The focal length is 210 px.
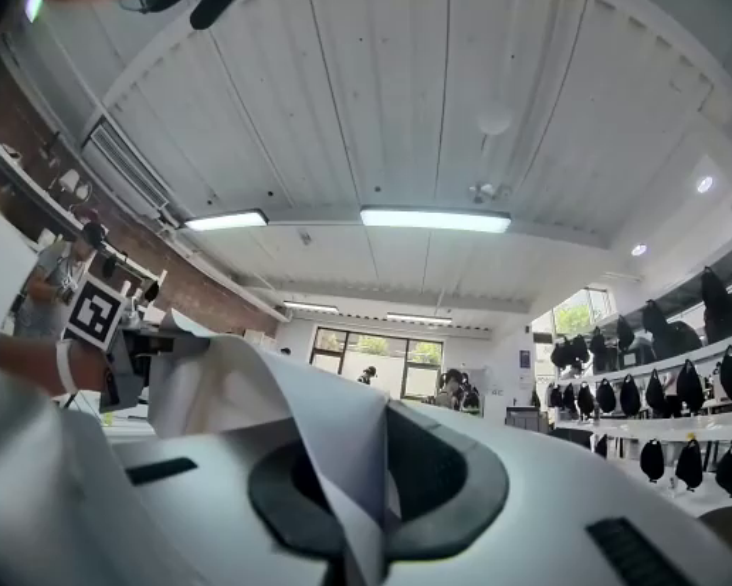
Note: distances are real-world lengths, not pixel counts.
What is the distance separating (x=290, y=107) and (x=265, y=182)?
2.829 feet

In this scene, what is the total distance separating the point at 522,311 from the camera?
3.063 metres

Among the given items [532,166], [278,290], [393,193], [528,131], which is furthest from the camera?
[278,290]

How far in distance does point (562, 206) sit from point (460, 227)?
1061 millimetres

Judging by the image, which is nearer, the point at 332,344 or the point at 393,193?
the point at 393,193

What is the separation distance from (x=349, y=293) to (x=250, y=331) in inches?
101.63

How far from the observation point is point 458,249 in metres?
2.306

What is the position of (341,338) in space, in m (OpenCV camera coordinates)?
(-0.573, 1.029, 4.812)

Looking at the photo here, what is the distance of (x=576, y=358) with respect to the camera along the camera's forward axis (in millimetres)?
1319

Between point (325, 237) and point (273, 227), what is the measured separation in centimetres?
70.5

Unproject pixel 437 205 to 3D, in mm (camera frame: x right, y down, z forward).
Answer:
(651, -822, 1834)

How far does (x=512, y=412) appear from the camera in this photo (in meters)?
3.604

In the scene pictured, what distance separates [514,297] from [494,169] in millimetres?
2438

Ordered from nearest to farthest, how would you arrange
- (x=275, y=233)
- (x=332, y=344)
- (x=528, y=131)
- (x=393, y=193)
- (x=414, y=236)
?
(x=528, y=131) → (x=393, y=193) → (x=414, y=236) → (x=275, y=233) → (x=332, y=344)

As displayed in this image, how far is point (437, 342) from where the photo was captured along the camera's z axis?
4.470 metres

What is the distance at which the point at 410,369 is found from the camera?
4339mm

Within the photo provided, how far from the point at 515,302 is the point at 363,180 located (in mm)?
3136

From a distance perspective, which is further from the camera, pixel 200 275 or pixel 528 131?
pixel 200 275

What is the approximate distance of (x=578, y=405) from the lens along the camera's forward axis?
112.9 cm

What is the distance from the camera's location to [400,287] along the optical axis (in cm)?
348.8

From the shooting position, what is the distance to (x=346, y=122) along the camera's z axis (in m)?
1.312

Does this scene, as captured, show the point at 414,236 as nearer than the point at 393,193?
No

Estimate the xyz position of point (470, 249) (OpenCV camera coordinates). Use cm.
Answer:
(119.3, -51.5, 226.5)
